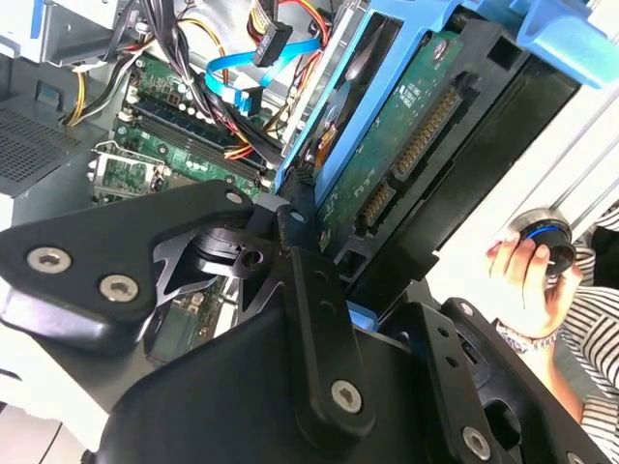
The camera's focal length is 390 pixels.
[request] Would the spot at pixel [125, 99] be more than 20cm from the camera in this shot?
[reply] yes
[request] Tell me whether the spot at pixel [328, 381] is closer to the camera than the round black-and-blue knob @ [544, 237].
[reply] yes
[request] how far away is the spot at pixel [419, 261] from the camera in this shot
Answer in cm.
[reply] Estimated at 10.9cm.
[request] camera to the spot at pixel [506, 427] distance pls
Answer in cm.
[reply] I'd estimate 9.3cm.
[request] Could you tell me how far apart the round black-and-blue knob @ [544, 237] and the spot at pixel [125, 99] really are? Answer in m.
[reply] About 0.459m.
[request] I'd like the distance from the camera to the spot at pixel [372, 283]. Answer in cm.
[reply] Its depth is about 11.5cm.
